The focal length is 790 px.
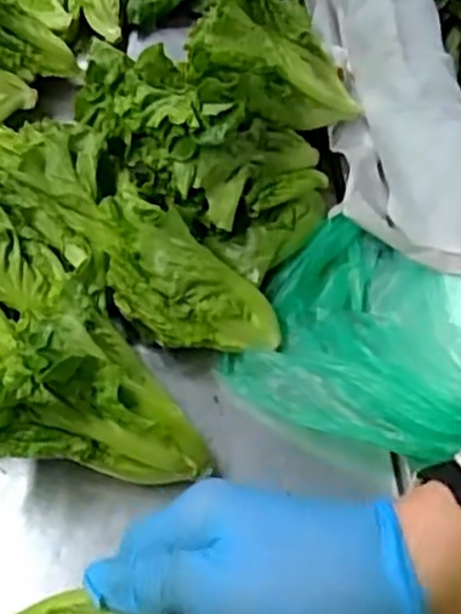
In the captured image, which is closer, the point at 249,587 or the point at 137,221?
the point at 249,587

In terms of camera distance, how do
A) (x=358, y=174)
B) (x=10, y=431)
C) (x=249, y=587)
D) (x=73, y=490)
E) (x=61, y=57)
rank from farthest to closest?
(x=61, y=57) → (x=358, y=174) → (x=73, y=490) → (x=10, y=431) → (x=249, y=587)

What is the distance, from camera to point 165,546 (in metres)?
0.303

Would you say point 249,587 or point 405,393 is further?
point 405,393

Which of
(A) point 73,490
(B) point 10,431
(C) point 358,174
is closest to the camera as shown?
(B) point 10,431

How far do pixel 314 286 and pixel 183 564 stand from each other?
0.267 m

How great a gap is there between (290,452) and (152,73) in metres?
0.263

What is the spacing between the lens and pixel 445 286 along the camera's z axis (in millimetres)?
457

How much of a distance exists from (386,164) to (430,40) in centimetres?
9.7

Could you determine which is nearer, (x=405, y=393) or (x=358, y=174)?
(x=405, y=393)

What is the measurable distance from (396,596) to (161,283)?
0.249m

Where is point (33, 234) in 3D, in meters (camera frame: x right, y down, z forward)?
(-0.124, -0.045, 0.484)

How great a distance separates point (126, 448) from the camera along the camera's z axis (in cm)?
42.8

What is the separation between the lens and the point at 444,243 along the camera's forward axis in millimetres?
461

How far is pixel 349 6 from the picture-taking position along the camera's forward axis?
60.1 cm

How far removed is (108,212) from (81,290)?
0.170 feet

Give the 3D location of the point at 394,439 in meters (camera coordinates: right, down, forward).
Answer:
(0.089, 0.071, 0.458)

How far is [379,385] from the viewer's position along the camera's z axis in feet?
1.523

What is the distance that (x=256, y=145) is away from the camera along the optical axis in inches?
20.49

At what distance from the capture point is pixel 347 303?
0.523 metres

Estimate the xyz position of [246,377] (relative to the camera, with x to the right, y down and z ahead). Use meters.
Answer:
(0.009, 0.042, 0.489)

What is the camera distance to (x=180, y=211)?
1.591ft

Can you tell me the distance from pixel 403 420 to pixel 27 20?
40.5 centimetres
